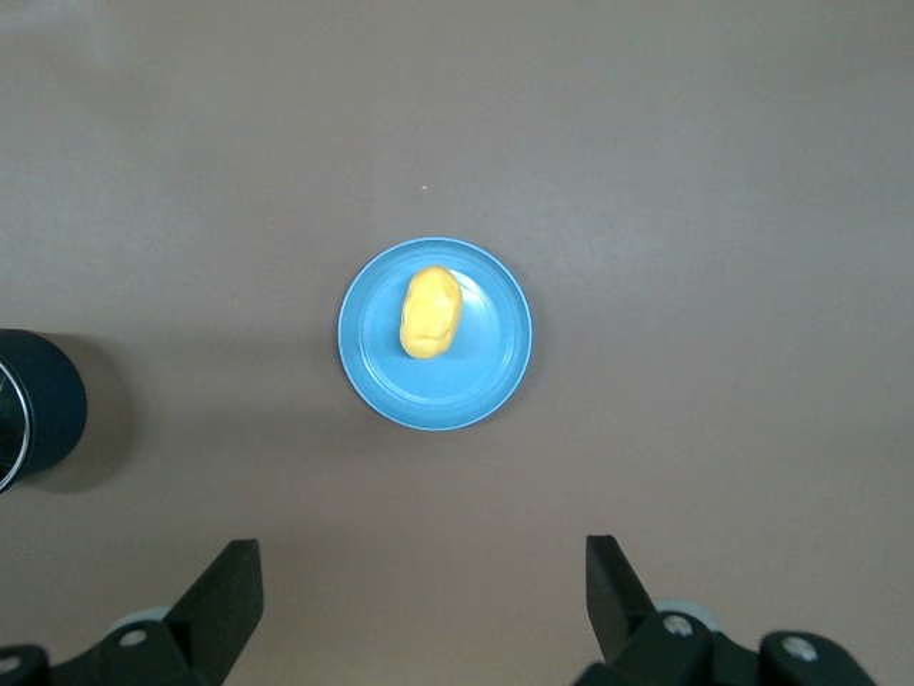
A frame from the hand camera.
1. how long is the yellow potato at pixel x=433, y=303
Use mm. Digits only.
91
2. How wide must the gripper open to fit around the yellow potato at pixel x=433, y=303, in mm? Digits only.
55
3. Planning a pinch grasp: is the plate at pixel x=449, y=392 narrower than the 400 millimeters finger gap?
Yes.
